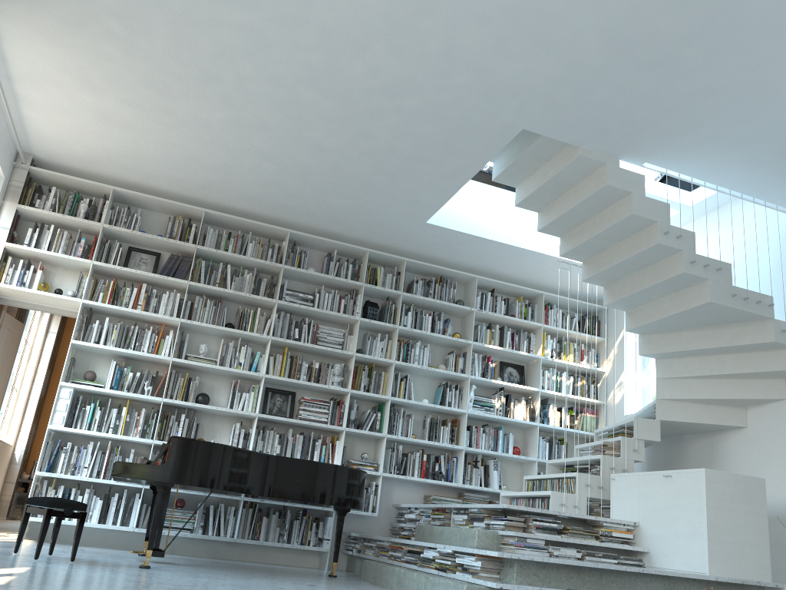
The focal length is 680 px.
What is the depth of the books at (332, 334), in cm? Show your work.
Endpoints: (317, 332), (343, 335)
Real size ~ 26.4 cm
Size in the image = sqrt((343 - 317)**2 + (335 - 332)**2) = 26 px
Depth = focal length * real size / size in the image = 680 * 26.4 / 26 = 690.5 cm
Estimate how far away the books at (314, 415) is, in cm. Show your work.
Endpoints: (297, 415), (328, 418)
Real size ~ 30.6 cm
Size in the image = sqrt((328 - 297)**2 + (418 - 415)**2) = 31 px
Depth = focal length * real size / size in the image = 680 * 30.6 / 31 = 671.2 cm
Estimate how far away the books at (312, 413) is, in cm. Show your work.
Endpoints: (298, 412), (329, 413)
Real size ~ 30.6 cm
Size in the image = sqrt((329 - 298)**2 + (413 - 412)**2) = 31 px
Depth = focal length * real size / size in the image = 680 * 30.6 / 31 = 671.2 cm
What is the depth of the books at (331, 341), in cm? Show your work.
Endpoints: (317, 338), (343, 344)
Real size ~ 26.5 cm
Size in the image = sqrt((343 - 317)**2 + (344 - 338)**2) = 27 px
Depth = focal length * real size / size in the image = 680 * 26.5 / 27 = 667.4 cm
